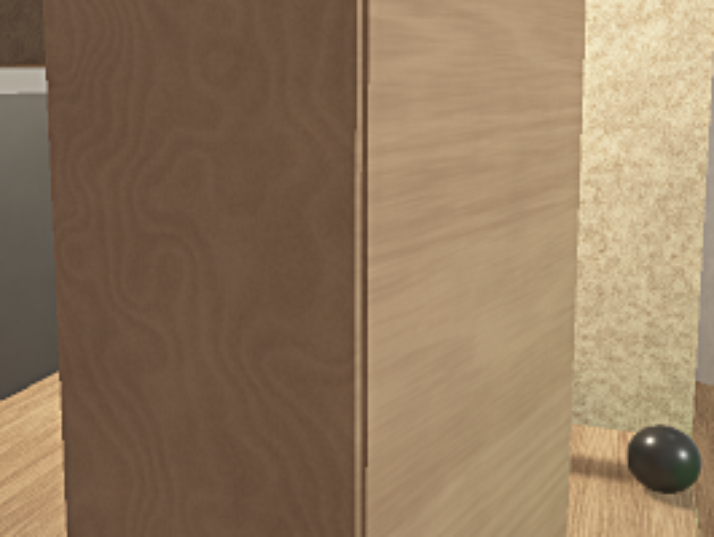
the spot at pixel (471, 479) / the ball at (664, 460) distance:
0.428 m
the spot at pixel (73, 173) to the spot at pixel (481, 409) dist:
0.296 m
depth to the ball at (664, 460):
0.963 m
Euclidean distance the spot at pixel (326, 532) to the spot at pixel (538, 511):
0.273 m
